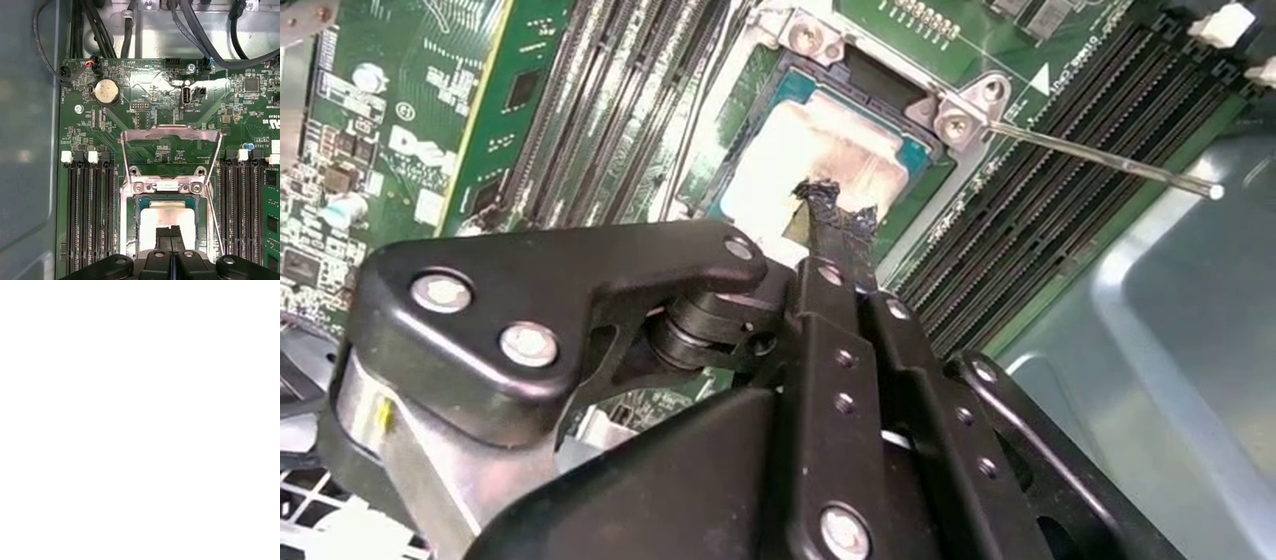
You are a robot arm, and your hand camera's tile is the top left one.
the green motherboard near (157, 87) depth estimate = 20 centimetres
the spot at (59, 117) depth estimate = 20 centimetres
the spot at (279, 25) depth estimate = 21 centimetres
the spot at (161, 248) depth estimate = 12 centimetres
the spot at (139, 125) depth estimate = 19 centimetres
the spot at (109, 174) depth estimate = 19 centimetres
